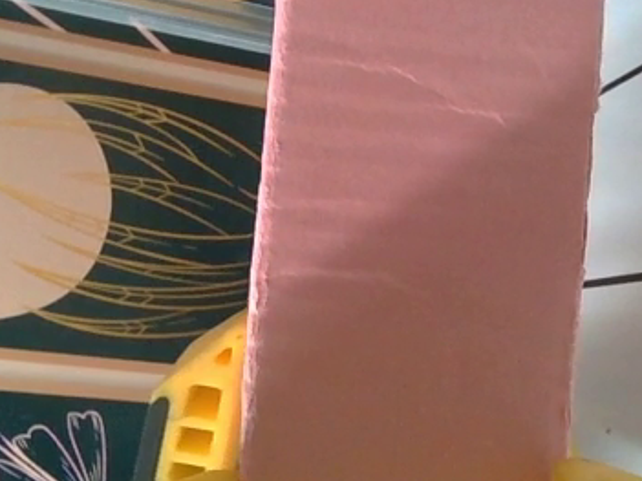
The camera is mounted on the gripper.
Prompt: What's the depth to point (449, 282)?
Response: That's 8.6 centimeters.

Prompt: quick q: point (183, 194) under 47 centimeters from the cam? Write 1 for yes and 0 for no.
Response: 0

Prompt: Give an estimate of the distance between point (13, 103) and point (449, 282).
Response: Estimated: 81.6 centimeters.

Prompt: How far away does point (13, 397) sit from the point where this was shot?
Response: It's 76.9 centimeters away.

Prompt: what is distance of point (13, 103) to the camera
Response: Close to 80.8 centimeters.

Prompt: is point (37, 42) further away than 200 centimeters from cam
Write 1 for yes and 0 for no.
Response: 0

